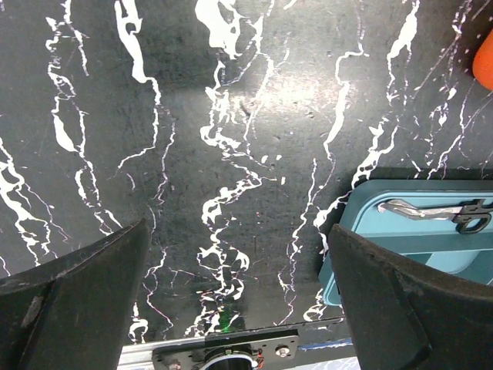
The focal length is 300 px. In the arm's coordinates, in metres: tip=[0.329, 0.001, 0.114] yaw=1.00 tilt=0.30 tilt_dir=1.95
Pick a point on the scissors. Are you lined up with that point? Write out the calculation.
Scissors: pixel (471, 217)
Spot straight below the gripper: (216, 138)
Offset right in the image ~ 0.264 m
Offset up in the image ~ -0.109 m
Image right, in the arm's axes = (cos(yaw), sin(yaw)) = (cos(1.00), sin(1.00)) = (0.540, 0.841)
Image up, in the arm's axes = (-sin(yaw), cos(yaw)) = (-0.841, 0.540)
Move = offset right * image right + offset up * image up = 0.264 * (0.540, 0.841) + (-0.109) * (-0.841, 0.540) = (0.234, 0.163) m
Goal = tip + move = (0.329, 0.001) + (0.234, 0.163) = (0.563, 0.164) m
Distance to move = sqrt(0.234**2 + 0.163**2) = 0.285 m
Lined up (within 0.02 m)? 0.285 >= 0.02, so no
